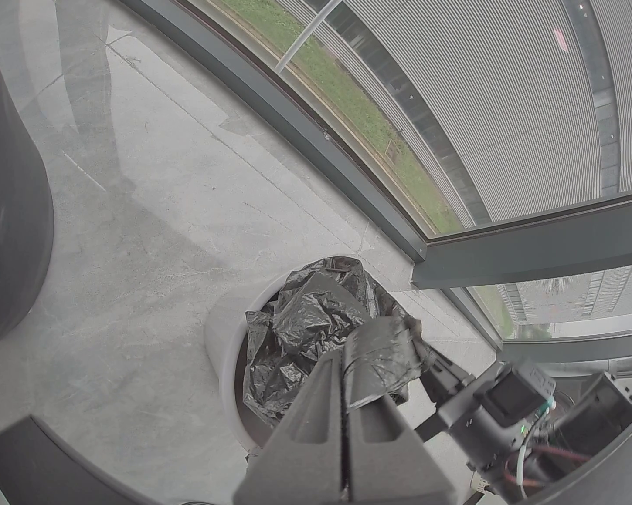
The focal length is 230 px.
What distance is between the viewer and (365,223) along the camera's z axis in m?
0.634

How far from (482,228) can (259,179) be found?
0.661m

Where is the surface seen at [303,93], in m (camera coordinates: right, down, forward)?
(-0.037, -0.374, 0.461)

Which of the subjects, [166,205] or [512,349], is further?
[512,349]

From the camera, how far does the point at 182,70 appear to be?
1.173ft

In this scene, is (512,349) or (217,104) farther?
(512,349)

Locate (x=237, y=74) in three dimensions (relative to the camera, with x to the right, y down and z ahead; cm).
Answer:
(-17.8, -37.8, 39.2)

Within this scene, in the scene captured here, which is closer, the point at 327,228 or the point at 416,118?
the point at 416,118

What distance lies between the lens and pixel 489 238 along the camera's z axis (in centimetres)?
56.8

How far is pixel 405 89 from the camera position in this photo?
0.367 metres

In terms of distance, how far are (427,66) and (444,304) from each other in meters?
0.886

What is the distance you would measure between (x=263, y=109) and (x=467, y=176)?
0.522 m

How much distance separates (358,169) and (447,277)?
426mm

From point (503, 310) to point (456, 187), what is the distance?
1046 millimetres

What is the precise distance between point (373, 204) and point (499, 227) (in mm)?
404

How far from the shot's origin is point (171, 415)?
299mm

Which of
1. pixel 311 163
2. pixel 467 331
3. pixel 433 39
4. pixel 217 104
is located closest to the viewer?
pixel 433 39

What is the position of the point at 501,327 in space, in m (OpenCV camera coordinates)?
(1.239, 0.533, 1.200)

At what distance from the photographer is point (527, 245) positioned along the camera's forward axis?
0.463 m

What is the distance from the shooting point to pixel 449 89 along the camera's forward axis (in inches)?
12.97

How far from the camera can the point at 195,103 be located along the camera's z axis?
378 mm

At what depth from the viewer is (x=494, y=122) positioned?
13.28 inches

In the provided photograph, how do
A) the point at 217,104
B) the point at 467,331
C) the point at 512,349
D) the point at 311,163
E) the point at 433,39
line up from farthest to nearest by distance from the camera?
the point at 512,349 > the point at 467,331 > the point at 311,163 > the point at 217,104 > the point at 433,39
